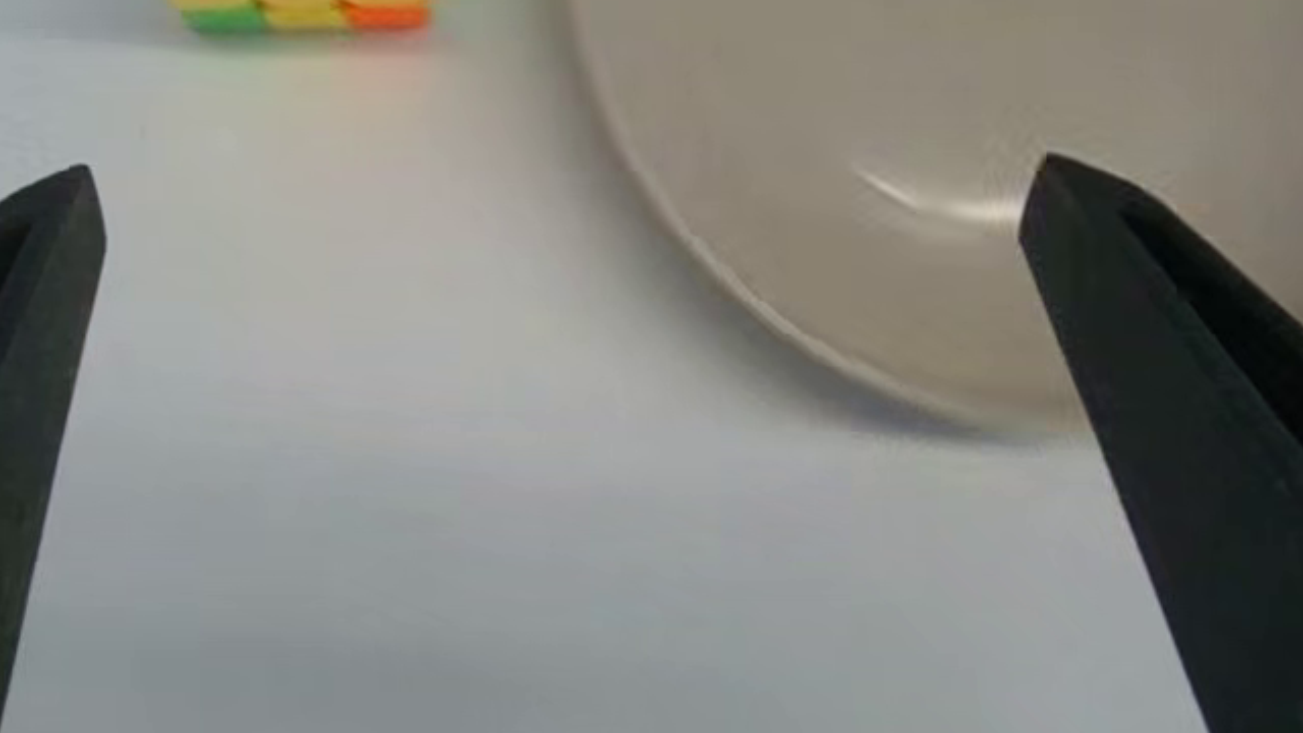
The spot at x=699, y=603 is 0.0cm above the table.
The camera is 29.8cm above the table.
